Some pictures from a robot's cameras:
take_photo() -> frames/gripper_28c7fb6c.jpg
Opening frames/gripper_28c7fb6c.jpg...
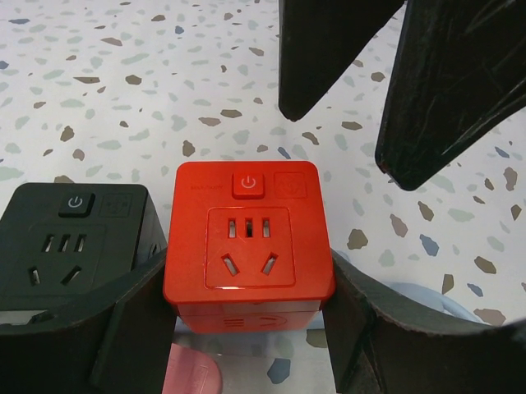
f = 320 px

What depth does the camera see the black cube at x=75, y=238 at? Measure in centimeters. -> 13.2 centimetres
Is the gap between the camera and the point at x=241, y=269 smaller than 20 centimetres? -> yes
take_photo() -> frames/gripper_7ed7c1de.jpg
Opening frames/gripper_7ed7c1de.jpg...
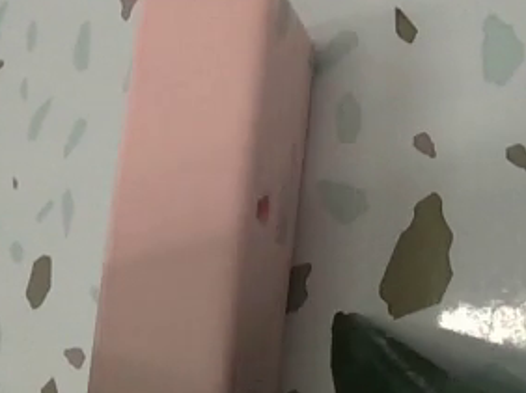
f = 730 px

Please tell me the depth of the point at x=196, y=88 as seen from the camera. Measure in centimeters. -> 13.7 centimetres
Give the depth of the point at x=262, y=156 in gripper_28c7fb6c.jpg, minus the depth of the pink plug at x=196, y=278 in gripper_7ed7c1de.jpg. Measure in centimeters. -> 15.3 centimetres
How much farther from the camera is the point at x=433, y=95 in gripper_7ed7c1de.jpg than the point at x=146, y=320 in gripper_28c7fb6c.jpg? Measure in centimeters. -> 5.3 centimetres
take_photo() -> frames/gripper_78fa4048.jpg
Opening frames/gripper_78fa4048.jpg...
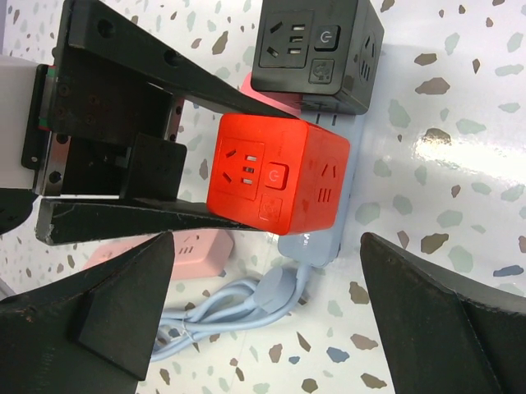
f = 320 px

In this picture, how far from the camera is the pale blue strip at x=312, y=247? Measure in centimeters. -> 24.7 centimetres
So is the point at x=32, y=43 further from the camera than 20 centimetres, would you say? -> yes
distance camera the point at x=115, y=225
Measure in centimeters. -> 16.7 centimetres
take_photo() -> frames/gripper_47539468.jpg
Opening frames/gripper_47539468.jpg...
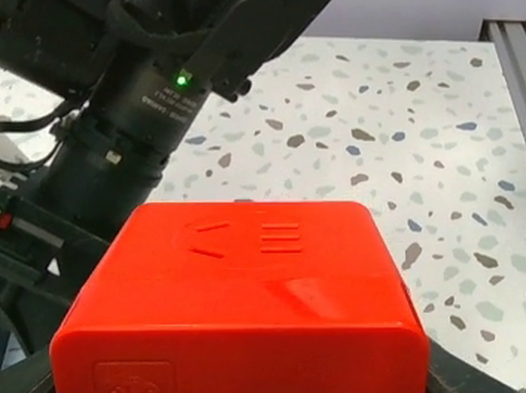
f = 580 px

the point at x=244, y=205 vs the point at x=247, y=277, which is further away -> the point at x=244, y=205
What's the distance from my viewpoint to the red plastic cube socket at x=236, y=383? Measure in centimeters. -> 8.9 centimetres
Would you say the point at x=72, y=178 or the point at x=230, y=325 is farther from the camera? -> the point at x=72, y=178
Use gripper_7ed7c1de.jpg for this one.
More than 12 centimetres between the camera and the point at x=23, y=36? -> yes
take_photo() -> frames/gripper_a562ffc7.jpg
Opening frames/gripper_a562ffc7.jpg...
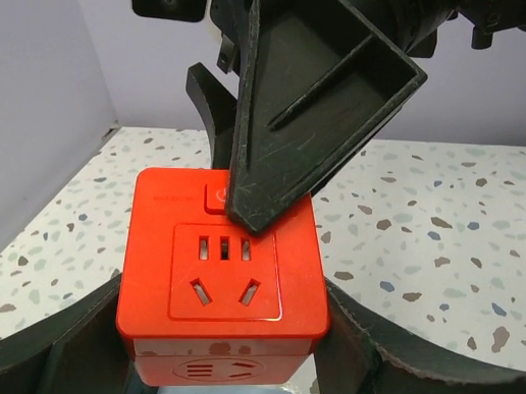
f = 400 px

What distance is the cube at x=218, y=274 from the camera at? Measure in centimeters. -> 11.3 centimetres
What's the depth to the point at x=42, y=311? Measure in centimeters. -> 42.2 centimetres
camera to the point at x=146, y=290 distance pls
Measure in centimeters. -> 10.8 centimetres
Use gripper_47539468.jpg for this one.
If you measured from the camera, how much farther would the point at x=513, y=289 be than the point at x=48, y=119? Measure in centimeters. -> 13.3 centimetres
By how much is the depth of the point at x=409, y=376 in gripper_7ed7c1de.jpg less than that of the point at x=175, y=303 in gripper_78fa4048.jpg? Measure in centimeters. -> 25.2 centimetres
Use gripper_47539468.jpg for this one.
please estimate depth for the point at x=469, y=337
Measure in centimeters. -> 41.6 centimetres
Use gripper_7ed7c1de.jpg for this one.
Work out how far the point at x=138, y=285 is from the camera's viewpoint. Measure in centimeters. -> 13.5 centimetres
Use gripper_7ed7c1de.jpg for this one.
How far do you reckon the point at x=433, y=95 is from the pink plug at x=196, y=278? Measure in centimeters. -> 6.1 centimetres
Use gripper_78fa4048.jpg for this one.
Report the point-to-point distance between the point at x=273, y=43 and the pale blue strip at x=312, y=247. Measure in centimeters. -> 14.4 centimetres
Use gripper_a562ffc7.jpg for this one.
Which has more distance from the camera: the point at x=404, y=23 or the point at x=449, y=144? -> the point at x=449, y=144
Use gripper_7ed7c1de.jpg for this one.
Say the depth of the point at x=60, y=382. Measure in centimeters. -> 22.3 centimetres
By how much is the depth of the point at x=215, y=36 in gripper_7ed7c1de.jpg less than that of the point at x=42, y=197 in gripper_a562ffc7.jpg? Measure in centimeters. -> 45.7 centimetres
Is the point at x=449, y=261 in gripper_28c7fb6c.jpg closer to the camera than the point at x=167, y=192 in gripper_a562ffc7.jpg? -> no
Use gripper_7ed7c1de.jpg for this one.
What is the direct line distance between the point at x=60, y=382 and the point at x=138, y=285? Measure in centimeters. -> 10.6 centimetres
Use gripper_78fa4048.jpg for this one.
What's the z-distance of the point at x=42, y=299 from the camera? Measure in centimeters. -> 7.4 centimetres
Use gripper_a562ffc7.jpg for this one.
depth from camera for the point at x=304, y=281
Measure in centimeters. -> 11.5 centimetres
